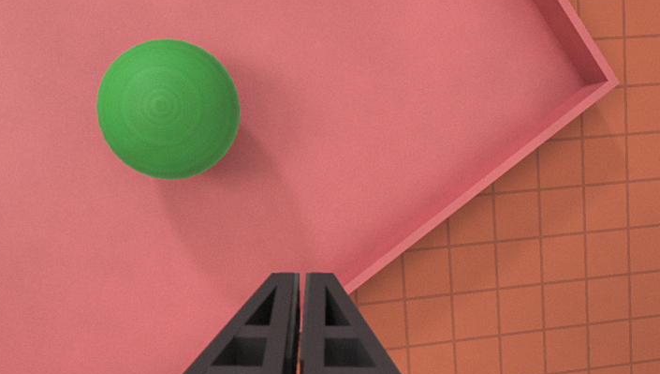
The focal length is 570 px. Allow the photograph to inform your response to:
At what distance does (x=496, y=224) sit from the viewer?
217 mm

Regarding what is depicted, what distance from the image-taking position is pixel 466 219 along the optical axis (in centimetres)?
21.5

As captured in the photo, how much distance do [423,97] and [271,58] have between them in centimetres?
5.5

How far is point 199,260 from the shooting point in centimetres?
19.5

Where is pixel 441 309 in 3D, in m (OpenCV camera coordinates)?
(0.043, 0.047, 0.216)

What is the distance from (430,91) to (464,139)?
2.2 centimetres

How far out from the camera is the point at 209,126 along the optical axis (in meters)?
0.16

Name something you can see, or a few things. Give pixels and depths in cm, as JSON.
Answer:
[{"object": "ball", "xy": [168, 109], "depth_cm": 15.0}, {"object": "tray", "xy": [300, 186], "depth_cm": 19.9}]

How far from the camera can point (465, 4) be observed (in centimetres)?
20.3

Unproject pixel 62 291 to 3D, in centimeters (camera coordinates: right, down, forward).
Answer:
(-9.0, 3.5, 18.9)

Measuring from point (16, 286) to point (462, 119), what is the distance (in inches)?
6.48

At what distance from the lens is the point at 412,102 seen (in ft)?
0.67

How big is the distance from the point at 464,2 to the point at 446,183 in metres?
0.07

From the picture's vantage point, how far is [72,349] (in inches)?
7.52

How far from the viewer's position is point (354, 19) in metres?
0.20
